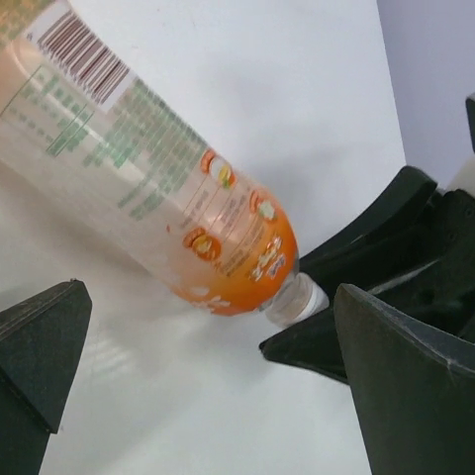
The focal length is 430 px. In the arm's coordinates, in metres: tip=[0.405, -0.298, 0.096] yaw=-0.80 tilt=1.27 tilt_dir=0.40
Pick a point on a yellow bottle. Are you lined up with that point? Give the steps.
Yellow bottle: at (3, 66)
Spot straight below the gripper: (75, 301)
Offset right in the image ≈ -0.068 m
Offset up in the image ≈ 0.063 m
Image right, in the arm's axes = (cos(yaw), sin(yaw)) = (cos(-0.80), sin(-0.80)) = (0.697, -0.717)
Image up, in the arm's axes = (-sin(yaw), cos(yaw)) = (0.717, 0.697)
Move = offset right × image right + offset up × image up = -0.068 × (0.697, -0.717) + 0.063 × (0.717, 0.697) = (-0.002, 0.093) m
New position = tip + move = (0.405, -0.298) + (-0.002, 0.093) = (0.403, -0.205) m
Length of the move = √((-0.002)² + 0.093²) = 0.093 m
Lined up (within 0.02 m)? 0.093 ≥ 0.02, so no
